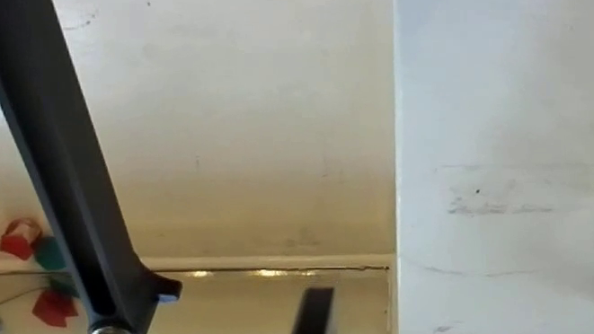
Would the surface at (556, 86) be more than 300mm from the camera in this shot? yes
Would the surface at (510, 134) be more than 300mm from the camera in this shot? yes
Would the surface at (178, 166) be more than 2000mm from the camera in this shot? no
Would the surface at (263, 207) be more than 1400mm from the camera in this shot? no
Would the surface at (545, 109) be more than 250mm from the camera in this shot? yes
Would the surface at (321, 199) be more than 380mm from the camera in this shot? yes
